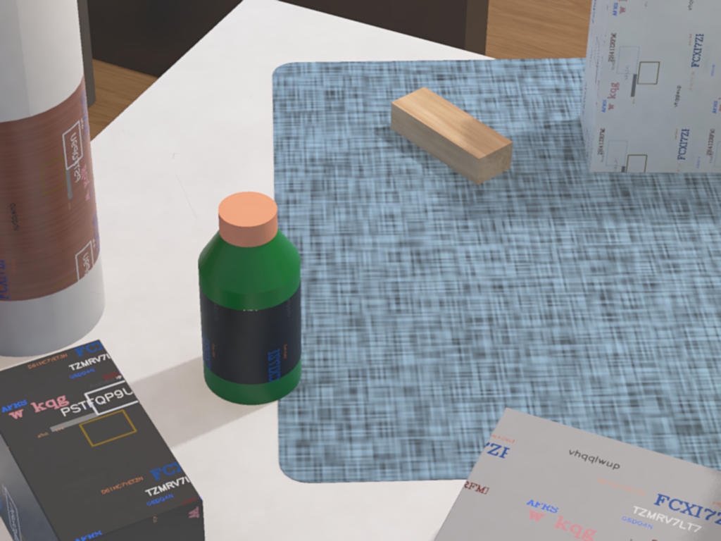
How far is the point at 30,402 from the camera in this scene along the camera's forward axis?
2.817ft

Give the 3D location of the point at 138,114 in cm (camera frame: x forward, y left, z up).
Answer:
(119.3, 14.5, 10.2)

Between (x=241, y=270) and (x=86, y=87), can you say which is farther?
(x=86, y=87)

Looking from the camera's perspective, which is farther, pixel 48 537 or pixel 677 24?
pixel 677 24

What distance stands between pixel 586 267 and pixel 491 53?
1.588 metres

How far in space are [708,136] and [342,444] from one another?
335mm

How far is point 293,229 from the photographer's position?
1097 mm

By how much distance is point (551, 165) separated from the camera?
1152 millimetres

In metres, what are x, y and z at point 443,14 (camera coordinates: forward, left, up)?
(2.278, -0.104, 0.320)

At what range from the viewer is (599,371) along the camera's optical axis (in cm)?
100.0

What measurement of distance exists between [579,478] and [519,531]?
0.046m

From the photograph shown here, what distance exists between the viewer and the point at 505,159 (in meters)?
1.142

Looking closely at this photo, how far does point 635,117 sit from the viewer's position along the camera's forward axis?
3.677 ft

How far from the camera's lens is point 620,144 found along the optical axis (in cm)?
113.3

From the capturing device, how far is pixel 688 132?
1128mm

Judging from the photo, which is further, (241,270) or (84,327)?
(84,327)

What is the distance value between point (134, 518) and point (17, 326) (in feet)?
0.730
